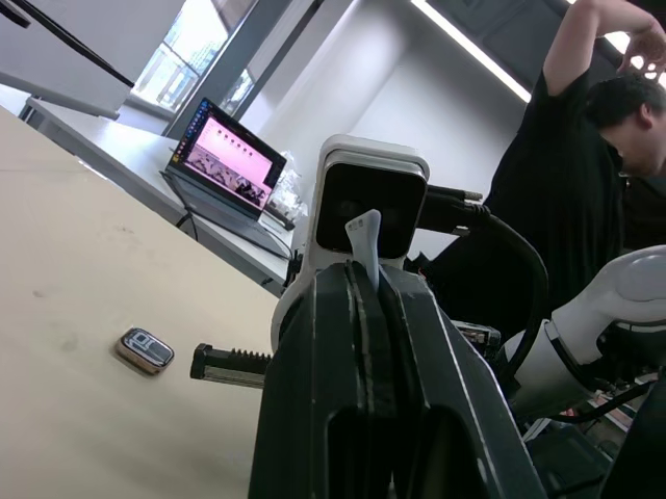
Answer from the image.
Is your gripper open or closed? My gripper looks closed, with its dark fingers together.
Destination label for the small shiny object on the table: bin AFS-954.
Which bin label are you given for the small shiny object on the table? The label given is AFS-954.
Could you estimate how far point <613, 331> is from the camera? [m] 0.271 m
What distance separates point <259, 244> from the laptop at pixel <224, 173>? [m] 0.306 m
Estimate depth: the laptop at pixel <224, 173>. [m] 1.337 m
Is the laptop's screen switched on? Yes, the laptop's screen is lit up.
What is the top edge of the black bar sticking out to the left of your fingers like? It has a row of small teeth along it.
What distance separates point <259, 244> from the camera? [m] 1.205 m
